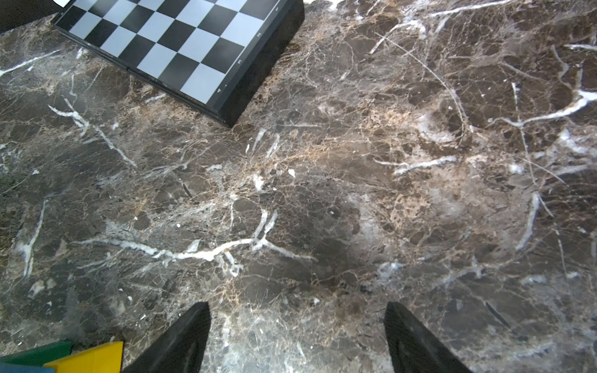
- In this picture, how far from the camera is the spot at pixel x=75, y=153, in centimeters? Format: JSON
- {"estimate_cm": 23.2}
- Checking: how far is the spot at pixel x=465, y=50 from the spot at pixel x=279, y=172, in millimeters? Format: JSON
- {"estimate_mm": 198}
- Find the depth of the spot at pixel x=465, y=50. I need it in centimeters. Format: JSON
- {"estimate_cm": 19.1}
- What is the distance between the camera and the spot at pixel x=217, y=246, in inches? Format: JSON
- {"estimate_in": 7.0}
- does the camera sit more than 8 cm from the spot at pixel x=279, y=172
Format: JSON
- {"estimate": true}
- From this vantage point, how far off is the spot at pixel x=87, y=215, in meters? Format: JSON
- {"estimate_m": 0.207}
